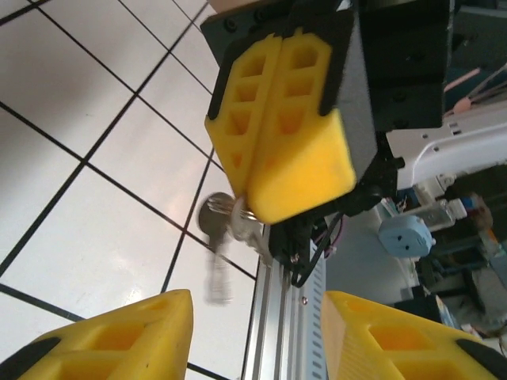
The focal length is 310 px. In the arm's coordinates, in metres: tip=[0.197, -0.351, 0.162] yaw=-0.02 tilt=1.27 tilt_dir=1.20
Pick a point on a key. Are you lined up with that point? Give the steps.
Key: at (220, 292)
Going straight down, the gripper lands at: (55, 362)
Offset right in the picture ≈ 0.120 m
Offset up in the picture ≈ 0.071 m
Picture right, in the arm's axes = (cos(yaw), sin(yaw)) = (cos(-0.02), sin(-0.02)) = (1.000, -0.020)
Picture up, in the arm's axes = (-sin(yaw), cos(yaw)) = (0.020, 1.000)
Move = offset right · picture right + offset up · picture up = 0.120 · (1.000, -0.020) + 0.071 · (0.020, 1.000) = (0.121, 0.069) m
Goal = tip + move = (0.197, -0.351) + (0.121, 0.069) = (0.318, -0.282) m
Distance to move = √(0.121² + 0.069²) = 0.139 m
Lined up (within 0.02 m)? 0.139 ≥ 0.02, so no
